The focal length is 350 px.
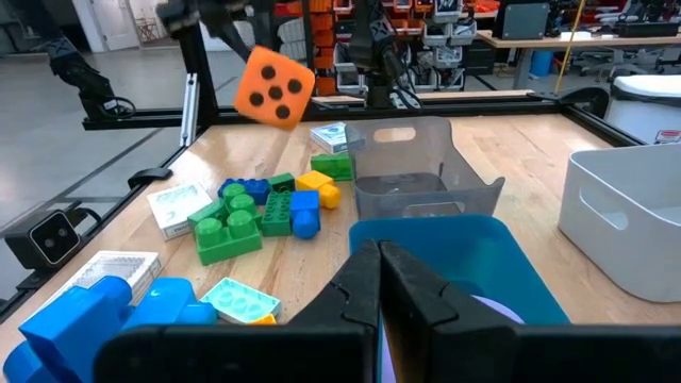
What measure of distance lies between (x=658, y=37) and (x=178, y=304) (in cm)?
272.3

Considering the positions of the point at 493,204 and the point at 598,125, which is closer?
the point at 493,204

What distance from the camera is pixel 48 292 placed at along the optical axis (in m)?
0.325

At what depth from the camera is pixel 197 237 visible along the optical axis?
0.347m

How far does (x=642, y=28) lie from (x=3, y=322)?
2.851 meters

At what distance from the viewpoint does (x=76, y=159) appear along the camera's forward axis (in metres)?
2.637

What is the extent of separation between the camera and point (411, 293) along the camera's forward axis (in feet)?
0.224

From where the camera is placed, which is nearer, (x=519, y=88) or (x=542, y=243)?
(x=542, y=243)

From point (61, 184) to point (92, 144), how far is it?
0.764 meters

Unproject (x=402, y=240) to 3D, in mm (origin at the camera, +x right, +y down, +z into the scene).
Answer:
(50, 40, 288)

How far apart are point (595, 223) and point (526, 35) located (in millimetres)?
2132

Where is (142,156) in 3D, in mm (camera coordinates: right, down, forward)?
(-1541, -276, 2627)

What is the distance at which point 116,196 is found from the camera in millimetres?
2122

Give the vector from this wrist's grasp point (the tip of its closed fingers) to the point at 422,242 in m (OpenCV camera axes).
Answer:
(0.057, 0.023, 0.179)

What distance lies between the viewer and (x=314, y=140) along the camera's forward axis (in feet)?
2.030

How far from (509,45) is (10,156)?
12.314 feet

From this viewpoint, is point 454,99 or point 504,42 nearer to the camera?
point 454,99

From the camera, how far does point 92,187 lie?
2.234 metres

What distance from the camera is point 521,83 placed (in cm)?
243.3

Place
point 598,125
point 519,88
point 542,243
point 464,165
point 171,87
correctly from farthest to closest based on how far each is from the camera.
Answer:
point 171,87
point 519,88
point 598,125
point 464,165
point 542,243

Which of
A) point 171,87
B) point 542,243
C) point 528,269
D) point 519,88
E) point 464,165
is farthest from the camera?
point 171,87

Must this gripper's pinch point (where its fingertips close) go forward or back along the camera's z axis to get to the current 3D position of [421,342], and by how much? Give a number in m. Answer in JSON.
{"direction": "back", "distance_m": 0.047}

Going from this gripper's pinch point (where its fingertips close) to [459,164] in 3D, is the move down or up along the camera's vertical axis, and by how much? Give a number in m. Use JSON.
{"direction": "up", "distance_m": 0.052}

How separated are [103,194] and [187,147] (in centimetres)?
194.5

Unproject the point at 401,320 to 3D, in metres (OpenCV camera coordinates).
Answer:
(0.013, 0.028, 0.075)

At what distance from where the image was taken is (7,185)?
90.56 inches

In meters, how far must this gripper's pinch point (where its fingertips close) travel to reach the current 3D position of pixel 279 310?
0.209
